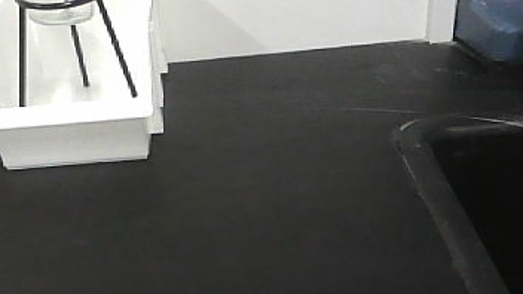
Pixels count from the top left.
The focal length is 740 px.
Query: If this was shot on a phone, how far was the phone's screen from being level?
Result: Approximately 60°
